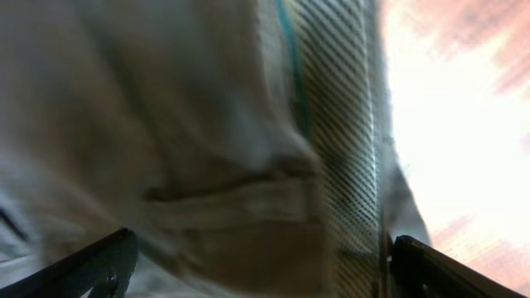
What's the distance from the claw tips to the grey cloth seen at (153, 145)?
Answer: 62 millimetres
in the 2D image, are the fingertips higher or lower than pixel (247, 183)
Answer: lower
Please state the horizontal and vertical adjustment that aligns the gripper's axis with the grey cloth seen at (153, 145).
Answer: 47 millimetres left, 23 millimetres up
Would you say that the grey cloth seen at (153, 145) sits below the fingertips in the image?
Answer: no
